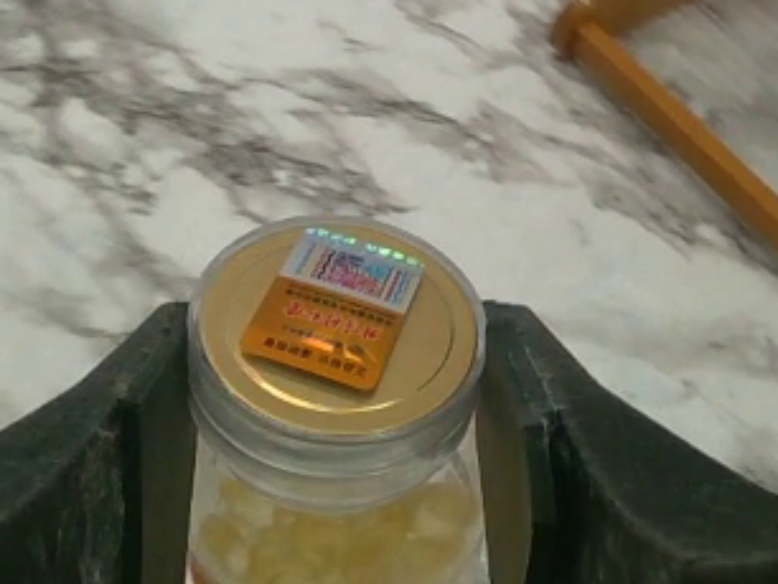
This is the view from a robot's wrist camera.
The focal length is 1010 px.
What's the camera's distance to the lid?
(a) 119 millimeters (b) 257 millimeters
a
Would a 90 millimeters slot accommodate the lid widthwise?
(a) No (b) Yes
b
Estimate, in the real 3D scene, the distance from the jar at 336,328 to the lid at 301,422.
14 millimeters
